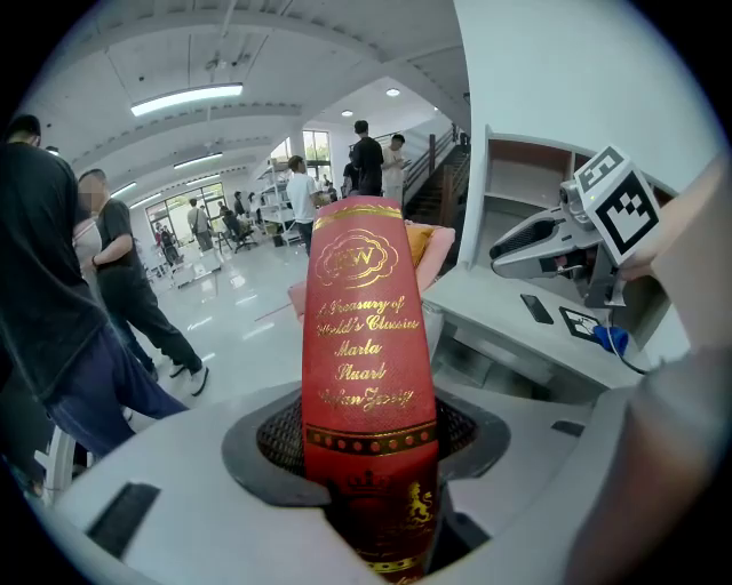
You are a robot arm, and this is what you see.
The estimated depth of pixel (x=283, y=377) from the camera is 110 centimeters.
The distance between the lens and pixel (x=238, y=322) is 162 centimeters.
Looking through the camera, pixel (x=241, y=233) is about 383 centimeters away.
